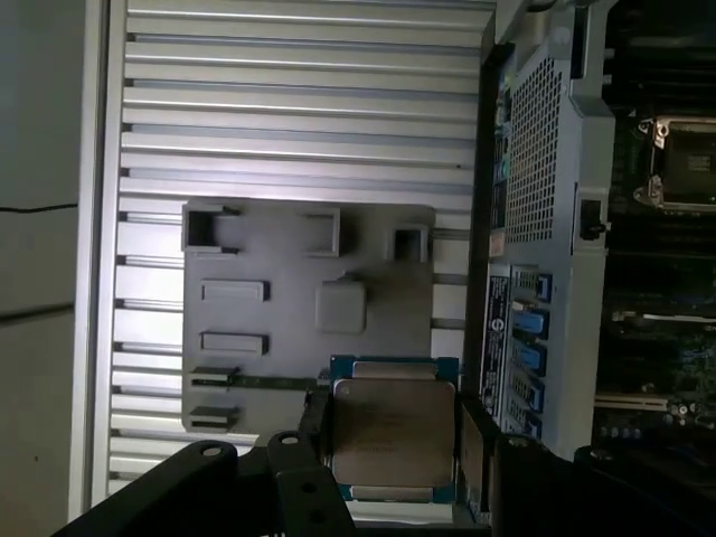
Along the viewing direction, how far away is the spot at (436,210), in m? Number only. 0.387
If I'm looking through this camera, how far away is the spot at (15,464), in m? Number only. 1.300
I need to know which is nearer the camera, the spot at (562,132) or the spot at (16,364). spot at (562,132)
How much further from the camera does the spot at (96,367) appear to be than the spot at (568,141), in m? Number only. 0.177
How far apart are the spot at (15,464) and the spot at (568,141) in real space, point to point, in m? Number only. 1.683
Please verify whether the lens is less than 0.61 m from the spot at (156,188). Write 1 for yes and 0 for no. 1
